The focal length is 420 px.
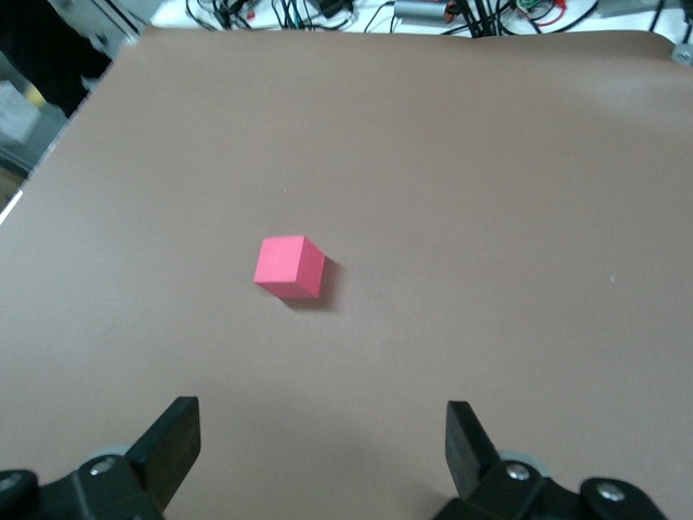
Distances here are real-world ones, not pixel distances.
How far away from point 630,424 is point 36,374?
81.7cm

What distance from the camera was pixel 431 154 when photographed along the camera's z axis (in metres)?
0.546

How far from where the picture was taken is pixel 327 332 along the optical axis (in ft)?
1.645

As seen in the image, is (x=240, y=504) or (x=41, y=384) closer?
(x=240, y=504)

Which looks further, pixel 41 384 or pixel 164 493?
pixel 41 384

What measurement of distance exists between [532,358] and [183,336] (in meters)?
0.448

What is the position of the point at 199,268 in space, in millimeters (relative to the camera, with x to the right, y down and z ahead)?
(-225, 5, 627)

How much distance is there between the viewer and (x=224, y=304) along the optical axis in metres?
0.580

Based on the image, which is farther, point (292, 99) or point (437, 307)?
point (292, 99)

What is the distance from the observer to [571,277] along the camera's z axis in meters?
0.420

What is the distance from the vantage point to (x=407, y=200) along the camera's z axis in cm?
53.2

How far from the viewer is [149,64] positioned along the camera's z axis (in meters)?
0.946

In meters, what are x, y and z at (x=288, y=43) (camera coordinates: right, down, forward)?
(-0.113, -0.407, 0.768)

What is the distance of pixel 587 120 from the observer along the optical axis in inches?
18.84

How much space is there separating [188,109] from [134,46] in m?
0.379

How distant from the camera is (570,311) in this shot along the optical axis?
1.338 ft

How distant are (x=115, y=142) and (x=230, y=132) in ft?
1.022
